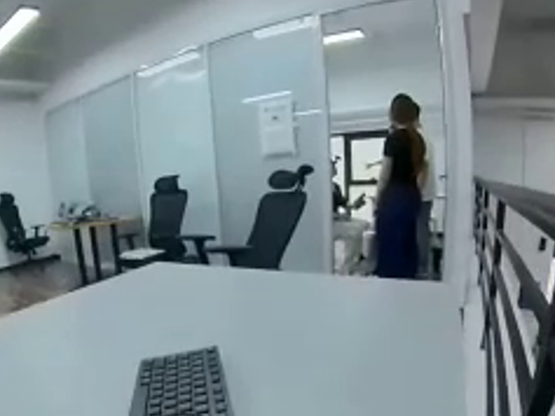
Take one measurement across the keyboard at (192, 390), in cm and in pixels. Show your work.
Real size ≈ 12.4 cm
Edges: (131, 402), (226, 384)
Apparent size = √((226 - 131)² + (402 - 384)²) = 97 px
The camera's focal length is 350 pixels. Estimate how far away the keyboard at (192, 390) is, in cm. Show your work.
Depth = focal length × real size / apparent size = 350 × 12.4 / 97 = 44.7 cm
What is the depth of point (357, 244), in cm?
311.5
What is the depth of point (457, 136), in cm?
211.2
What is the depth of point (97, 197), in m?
4.600
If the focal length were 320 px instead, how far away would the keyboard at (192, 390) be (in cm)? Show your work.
Depth = focal length × real size / apparent size = 320 × 12.4 / 97 = 40.9 cm
